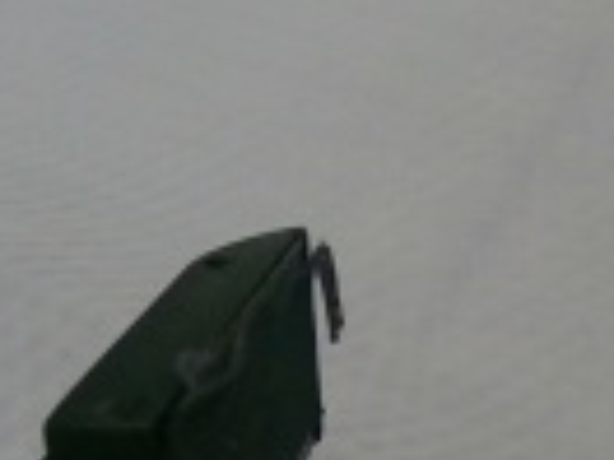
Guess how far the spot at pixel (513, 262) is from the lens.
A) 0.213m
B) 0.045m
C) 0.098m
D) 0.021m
A
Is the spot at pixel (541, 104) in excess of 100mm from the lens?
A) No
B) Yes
B
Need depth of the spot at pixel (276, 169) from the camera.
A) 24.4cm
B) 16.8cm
A
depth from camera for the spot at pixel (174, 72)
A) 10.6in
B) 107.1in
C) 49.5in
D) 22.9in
A
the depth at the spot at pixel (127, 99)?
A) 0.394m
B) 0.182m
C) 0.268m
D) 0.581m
C
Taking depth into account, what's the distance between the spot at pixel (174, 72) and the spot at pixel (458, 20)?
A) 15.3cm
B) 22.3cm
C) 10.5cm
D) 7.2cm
D
